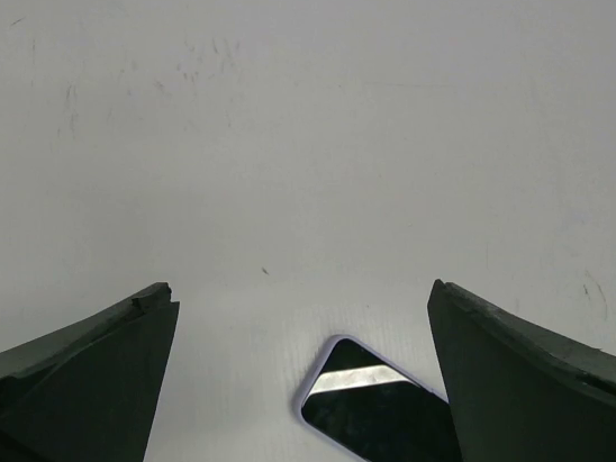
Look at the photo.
How far must I push the gripper forward so the fingertips line up with the phone at (363, 402)?
1: 37 millimetres 2: 21 millimetres
1
To center the gripper on the phone at (363, 402), go left or right?
1: left 2: right
2
